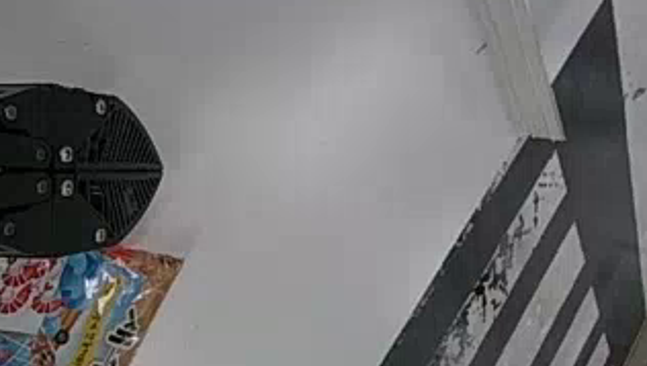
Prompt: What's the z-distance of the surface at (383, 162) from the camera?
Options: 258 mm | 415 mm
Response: 415 mm

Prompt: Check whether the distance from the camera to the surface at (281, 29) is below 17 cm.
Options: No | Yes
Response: No

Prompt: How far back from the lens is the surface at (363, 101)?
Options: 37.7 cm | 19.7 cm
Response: 37.7 cm

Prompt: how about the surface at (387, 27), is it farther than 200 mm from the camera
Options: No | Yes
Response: Yes

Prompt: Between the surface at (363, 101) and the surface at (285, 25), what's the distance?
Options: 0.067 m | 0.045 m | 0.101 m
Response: 0.101 m

